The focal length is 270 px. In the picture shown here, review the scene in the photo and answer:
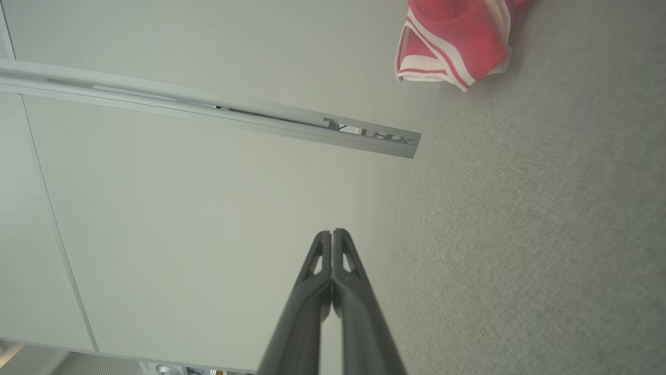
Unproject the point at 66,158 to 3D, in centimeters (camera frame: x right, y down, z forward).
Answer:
(-71.8, -7.9, 69.5)

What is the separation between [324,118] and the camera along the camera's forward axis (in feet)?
2.223

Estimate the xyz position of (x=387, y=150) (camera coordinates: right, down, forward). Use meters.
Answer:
(0.139, -0.093, 0.697)

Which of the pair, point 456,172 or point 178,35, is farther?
point 178,35

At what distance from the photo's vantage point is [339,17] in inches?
23.12

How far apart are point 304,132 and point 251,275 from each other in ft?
1.575

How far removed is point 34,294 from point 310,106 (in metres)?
1.150

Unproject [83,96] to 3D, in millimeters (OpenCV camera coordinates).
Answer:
(-608, -222, 632)

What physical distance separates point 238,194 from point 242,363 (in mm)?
692

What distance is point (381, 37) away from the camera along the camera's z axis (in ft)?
1.987

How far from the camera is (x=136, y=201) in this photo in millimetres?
747

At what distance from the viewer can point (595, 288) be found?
0.124m

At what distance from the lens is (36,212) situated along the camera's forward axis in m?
0.751

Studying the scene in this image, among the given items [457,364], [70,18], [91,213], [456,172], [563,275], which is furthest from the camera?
[91,213]

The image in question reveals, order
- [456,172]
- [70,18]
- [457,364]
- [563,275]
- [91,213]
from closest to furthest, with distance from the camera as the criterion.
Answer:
[563,275] → [457,364] → [456,172] → [70,18] → [91,213]

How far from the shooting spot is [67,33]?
59.0 centimetres

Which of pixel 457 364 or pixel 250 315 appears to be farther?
pixel 250 315

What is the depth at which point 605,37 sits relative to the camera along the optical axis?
141 mm

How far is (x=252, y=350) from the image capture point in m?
0.966

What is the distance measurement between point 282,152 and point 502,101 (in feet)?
1.802

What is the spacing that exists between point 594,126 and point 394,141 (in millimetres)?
558

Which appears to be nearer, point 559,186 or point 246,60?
point 559,186

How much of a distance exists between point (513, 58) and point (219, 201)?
72.0 cm
